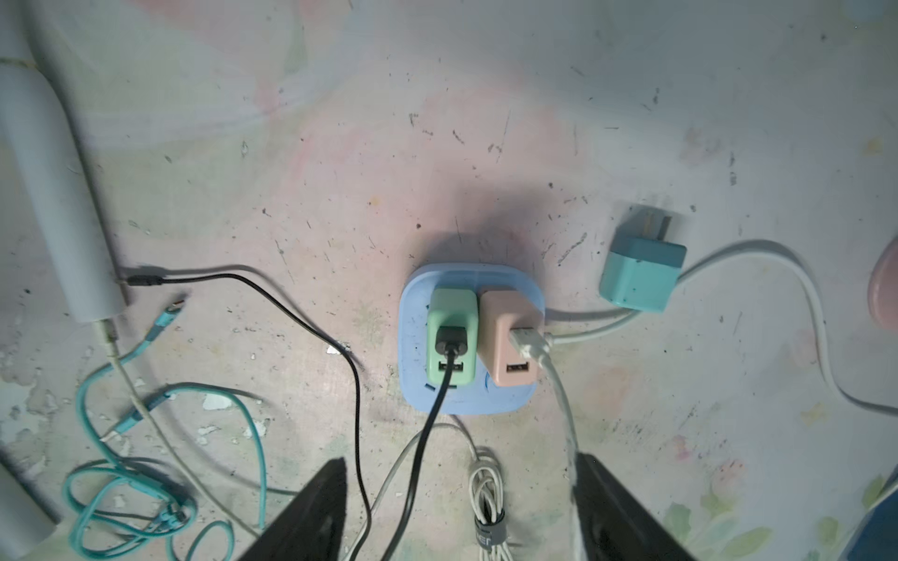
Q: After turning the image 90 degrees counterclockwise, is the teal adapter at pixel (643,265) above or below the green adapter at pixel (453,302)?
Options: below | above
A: above
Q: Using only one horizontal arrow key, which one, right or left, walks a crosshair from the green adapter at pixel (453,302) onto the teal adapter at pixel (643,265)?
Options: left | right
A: right
